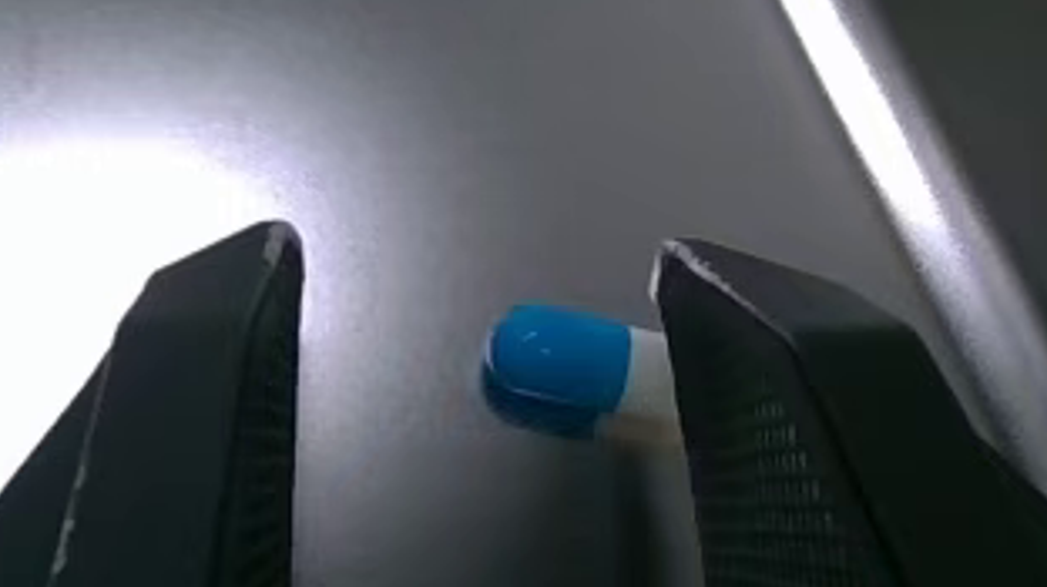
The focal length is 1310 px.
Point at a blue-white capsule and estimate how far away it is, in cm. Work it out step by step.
Location: (565, 363)
Edges: (576, 439), (593, 312)
Span in the image = sqrt((593 - 576)^2 + (439 - 312)^2) = 128 px
Actual span ≈ 1.0 cm
Distance = focal length * actual span / span in the image = 1310 * 1.0 / 128 = 10.2 cm
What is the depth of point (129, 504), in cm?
6.5
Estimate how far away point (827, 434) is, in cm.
6.7
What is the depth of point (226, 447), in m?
0.07
